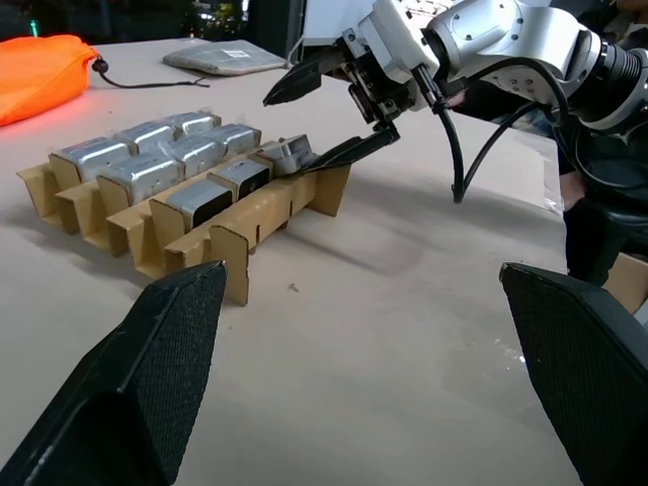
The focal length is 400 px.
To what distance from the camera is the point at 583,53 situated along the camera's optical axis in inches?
11.35

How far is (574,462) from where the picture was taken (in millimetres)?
73

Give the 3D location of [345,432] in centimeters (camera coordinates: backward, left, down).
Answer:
(-17.7, -0.9, 8.4)

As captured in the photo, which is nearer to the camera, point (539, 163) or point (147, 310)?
point (147, 310)

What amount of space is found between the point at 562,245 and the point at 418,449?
26.5 cm

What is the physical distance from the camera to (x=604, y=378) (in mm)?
65

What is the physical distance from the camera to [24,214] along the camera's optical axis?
0.876 ft

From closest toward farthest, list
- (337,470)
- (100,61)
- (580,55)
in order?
(337,470), (580,55), (100,61)

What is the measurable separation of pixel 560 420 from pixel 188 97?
0.550 meters

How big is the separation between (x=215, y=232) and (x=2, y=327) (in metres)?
0.111

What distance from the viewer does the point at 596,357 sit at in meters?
0.066

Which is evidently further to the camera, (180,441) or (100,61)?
(100,61)

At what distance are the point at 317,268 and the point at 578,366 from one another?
0.690 ft

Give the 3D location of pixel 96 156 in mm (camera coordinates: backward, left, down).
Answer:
(-260, 150, -58)

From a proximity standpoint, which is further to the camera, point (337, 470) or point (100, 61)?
point (100, 61)

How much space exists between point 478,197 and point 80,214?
13.94 inches

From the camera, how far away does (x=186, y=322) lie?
76mm

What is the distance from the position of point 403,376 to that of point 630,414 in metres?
0.156

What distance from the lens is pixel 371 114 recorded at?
302 millimetres

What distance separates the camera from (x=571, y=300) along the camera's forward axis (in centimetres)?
7.4

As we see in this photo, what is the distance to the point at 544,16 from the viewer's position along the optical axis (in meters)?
0.281

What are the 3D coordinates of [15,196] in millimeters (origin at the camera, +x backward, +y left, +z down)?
(-280, 220, -34)

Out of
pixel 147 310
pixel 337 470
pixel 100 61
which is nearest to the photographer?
pixel 147 310
